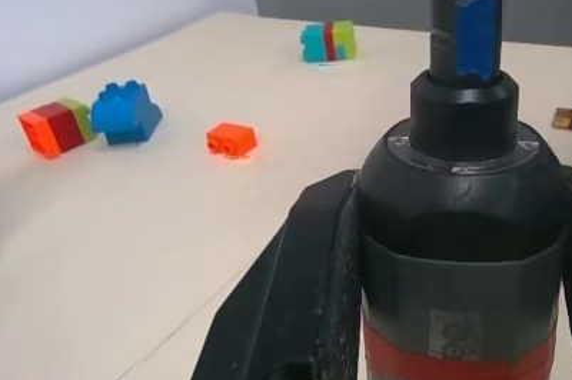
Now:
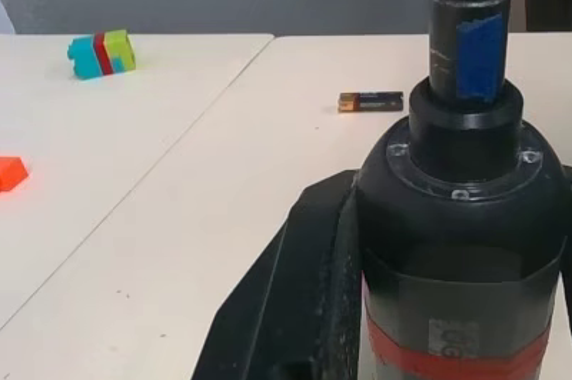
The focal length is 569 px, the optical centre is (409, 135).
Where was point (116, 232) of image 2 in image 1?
hidden
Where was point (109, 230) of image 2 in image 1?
hidden
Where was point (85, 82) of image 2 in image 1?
[311, 66]
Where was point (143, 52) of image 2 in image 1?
[364, 43]
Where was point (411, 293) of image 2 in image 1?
on the gripper
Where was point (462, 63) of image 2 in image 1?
on the gripper
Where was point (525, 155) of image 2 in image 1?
on the gripper
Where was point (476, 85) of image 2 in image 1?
on the gripper
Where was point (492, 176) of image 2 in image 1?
on the gripper
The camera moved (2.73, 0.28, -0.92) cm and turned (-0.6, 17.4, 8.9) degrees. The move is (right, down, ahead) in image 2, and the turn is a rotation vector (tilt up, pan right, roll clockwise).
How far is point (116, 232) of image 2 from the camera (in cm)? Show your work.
In image 1: hidden, so can't triangulate
Depth ≈ 31.9 cm
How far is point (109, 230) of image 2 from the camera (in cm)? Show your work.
In image 1: hidden, so can't triangulate
Depth ≈ 32.1 cm
